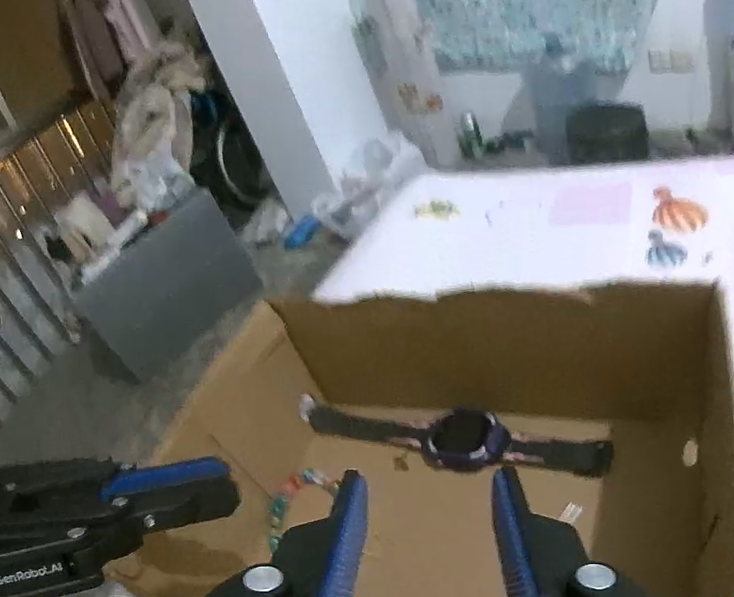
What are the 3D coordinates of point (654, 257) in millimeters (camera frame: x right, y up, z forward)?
(260, 45, 398)

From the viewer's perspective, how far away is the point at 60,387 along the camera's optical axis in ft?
6.119

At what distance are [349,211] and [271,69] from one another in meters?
0.580

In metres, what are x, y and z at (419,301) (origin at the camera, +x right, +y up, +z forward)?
(0.031, -0.002, 0.297)

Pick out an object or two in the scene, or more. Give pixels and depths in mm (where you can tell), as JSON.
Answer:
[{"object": "open cardboard box", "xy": [727, 416], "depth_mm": 159}, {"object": "dark watch", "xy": [467, 440], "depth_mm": 306}, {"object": "bead bracelet", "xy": [287, 493]}]

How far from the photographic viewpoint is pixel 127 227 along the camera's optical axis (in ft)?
4.790

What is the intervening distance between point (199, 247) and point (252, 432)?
1.307 m

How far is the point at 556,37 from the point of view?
60.44 inches

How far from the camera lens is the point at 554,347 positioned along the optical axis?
0.272 metres

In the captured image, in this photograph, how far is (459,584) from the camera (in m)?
0.243

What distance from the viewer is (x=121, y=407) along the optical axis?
59.18 inches

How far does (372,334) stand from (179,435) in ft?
0.468

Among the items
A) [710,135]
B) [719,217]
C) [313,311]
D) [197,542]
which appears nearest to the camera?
[197,542]

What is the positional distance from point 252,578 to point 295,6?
6.083 ft

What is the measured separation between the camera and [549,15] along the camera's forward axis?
1510 mm

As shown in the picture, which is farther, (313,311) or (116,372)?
(116,372)

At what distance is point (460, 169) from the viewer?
73.19 inches

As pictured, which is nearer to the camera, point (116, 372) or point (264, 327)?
point (264, 327)
